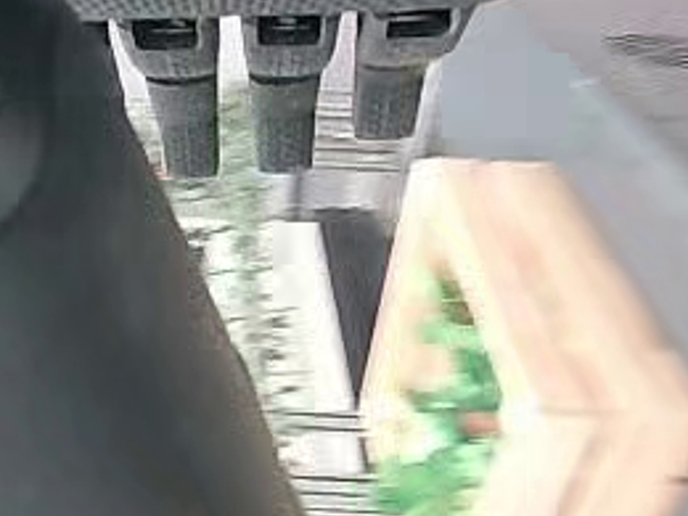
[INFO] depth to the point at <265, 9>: 103 millimeters.
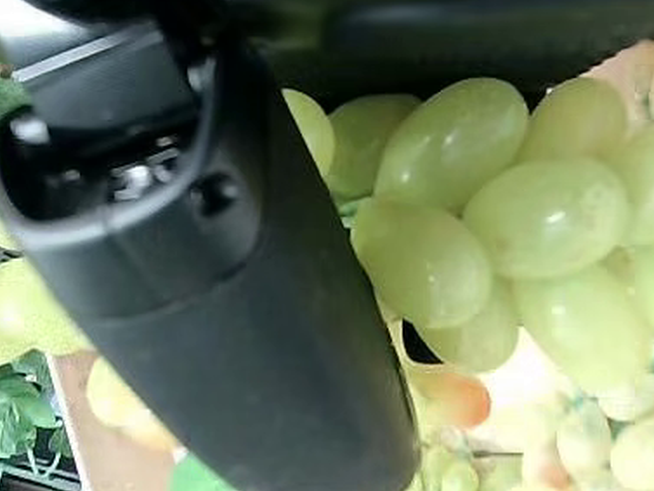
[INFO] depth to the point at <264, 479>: 77 millimeters.
